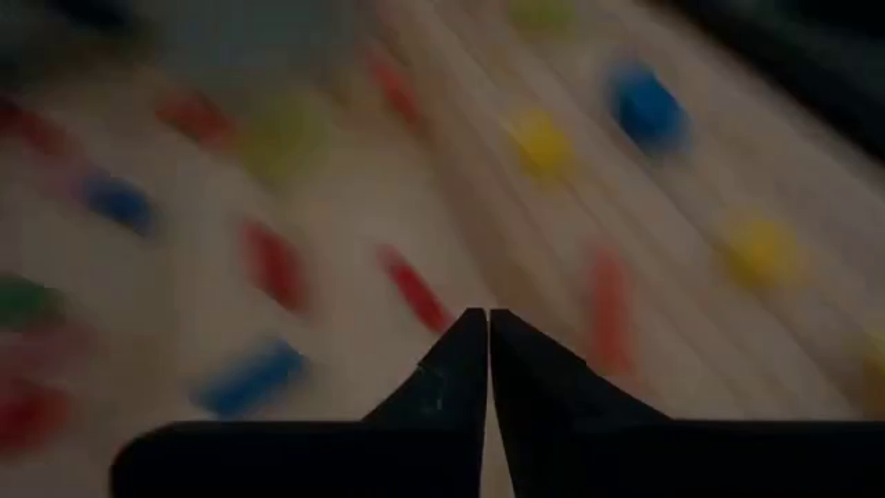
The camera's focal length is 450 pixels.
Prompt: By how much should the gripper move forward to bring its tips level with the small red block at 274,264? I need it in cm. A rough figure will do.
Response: 21 cm

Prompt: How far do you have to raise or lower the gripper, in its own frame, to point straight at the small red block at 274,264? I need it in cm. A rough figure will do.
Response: down by 7 cm

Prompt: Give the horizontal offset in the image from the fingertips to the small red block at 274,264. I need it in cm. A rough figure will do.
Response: left by 14 cm

